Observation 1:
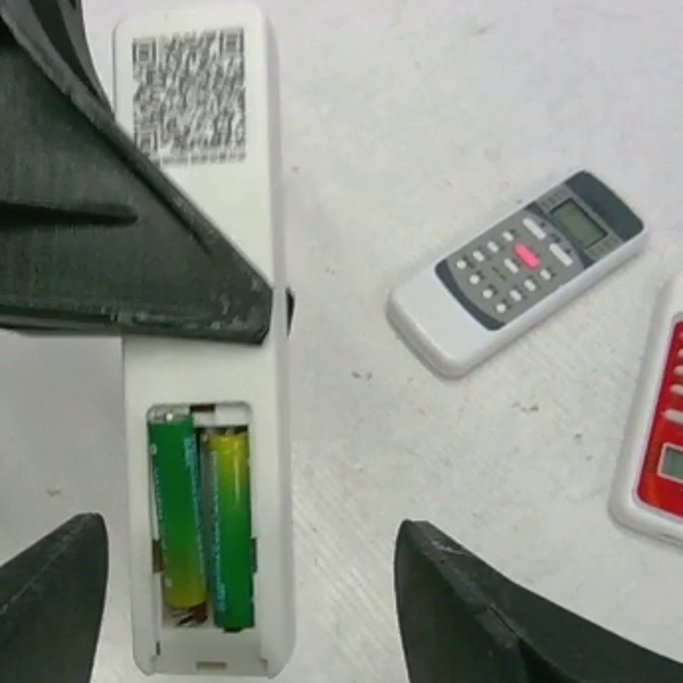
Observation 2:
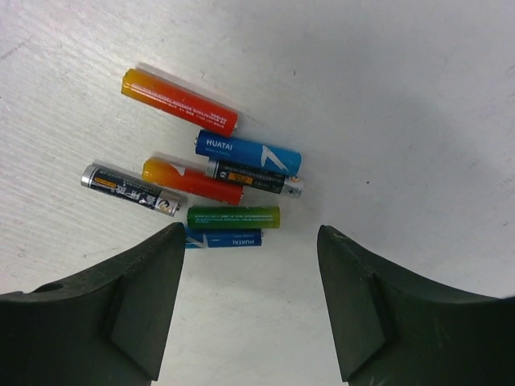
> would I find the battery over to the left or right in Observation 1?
Left
